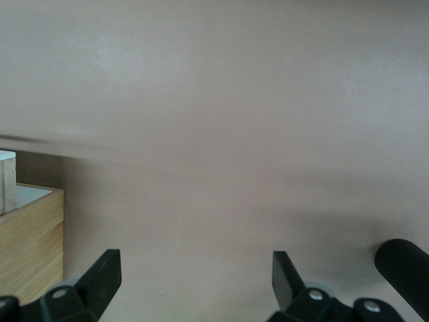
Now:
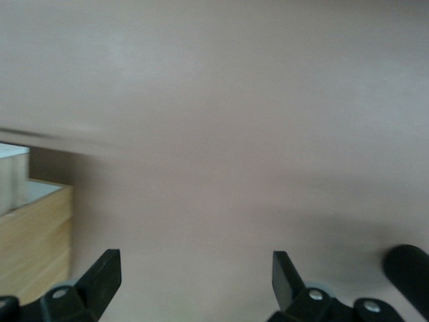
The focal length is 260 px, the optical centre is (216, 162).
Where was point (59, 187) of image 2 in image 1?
[49, 191]
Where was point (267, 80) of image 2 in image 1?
[254, 79]
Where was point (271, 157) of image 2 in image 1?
[260, 156]
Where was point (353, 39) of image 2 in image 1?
[338, 35]
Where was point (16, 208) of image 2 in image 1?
[5, 213]
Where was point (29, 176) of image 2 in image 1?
[17, 181]
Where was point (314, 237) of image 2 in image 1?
[306, 234]
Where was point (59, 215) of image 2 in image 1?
[51, 219]
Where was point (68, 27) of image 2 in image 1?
[54, 31]
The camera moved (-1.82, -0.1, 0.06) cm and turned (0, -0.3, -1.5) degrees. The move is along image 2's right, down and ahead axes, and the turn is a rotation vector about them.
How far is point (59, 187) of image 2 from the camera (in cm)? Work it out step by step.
Match in image 1: (49, 191)
Lens distortion: small
Without the rotation = (49, 191) rotated by (0, 0.3, 1.5) degrees = (50, 187)
Shift in x = 50 − 59 = -9 px, too small to triangulate
Depth by eye ≈ 55.0 cm
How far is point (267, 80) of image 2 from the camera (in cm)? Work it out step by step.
Match in image 1: (254, 79)
Lens distortion: small
Without the rotation = (254, 79) rotated by (0, 0.3, 1.5) degrees = (258, 80)
Shift in x = 258 − 267 = -9 px, too small to triangulate
Depth by eye ≈ 50.1 cm
